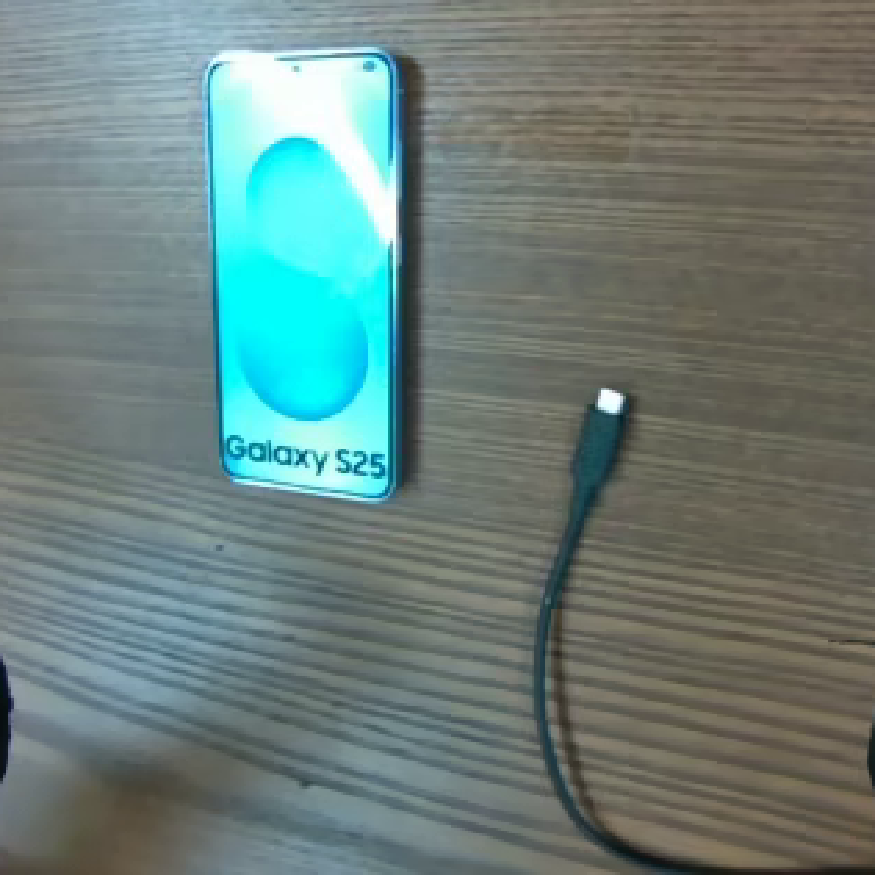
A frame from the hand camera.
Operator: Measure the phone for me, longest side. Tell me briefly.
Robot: Tip to tip, the phone measures about 14.6 centimeters.
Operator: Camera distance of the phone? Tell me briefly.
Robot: The distance between the lens and the phone is 29.0 centimeters.
